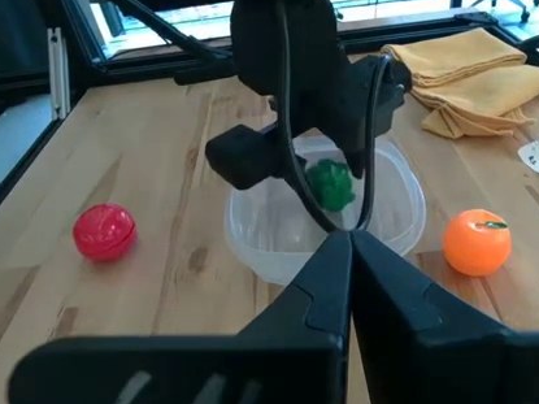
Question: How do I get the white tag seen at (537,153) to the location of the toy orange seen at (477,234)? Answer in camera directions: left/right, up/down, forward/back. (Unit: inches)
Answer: left by 5.0 / down by 2.8 / back by 5.7

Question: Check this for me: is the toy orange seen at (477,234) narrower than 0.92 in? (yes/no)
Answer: No.

